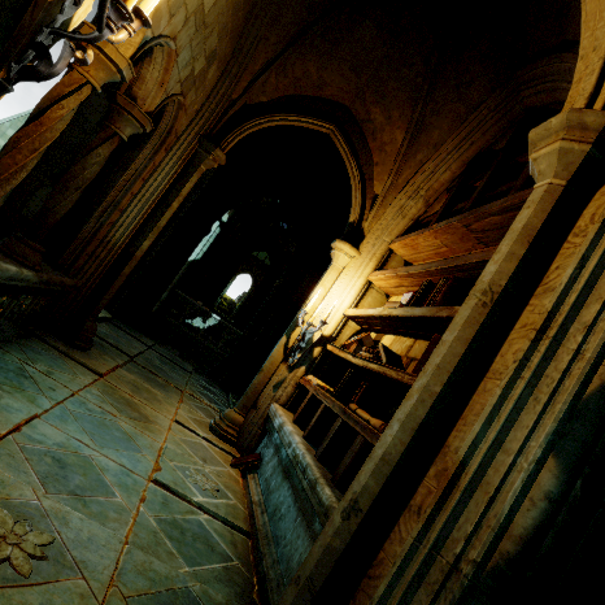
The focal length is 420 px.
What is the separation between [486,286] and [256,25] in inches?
185

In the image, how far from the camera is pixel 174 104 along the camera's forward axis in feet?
15.5

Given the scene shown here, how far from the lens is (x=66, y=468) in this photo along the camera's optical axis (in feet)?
9.17

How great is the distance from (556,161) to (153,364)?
269 inches

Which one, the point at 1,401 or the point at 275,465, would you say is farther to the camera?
the point at 275,465

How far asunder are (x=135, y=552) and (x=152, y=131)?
4370 millimetres

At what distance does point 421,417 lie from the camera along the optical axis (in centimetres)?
191

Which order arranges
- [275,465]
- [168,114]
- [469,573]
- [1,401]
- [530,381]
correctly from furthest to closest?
[168,114] > [275,465] > [1,401] > [530,381] > [469,573]

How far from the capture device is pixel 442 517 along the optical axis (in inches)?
66.4

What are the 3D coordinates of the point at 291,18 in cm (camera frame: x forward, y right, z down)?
(524, -14, -354)

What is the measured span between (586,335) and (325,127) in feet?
17.1

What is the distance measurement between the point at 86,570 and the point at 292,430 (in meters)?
2.49

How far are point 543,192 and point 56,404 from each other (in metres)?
3.92

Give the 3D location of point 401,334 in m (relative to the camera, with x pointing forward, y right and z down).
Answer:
(4.61, 1.10, 0.36)

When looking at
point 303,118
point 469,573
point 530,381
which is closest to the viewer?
point 469,573

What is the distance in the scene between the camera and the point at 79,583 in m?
1.93

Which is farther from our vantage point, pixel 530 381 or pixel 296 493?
pixel 296 493

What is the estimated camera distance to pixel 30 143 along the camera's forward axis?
2.99 metres

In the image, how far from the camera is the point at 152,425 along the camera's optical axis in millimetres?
4552

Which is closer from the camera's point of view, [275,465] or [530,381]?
[530,381]

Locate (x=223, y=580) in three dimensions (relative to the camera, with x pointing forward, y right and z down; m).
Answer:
(2.72, -0.52, 1.85)

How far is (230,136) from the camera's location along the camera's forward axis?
5766 mm

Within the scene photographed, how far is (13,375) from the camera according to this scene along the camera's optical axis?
140 inches
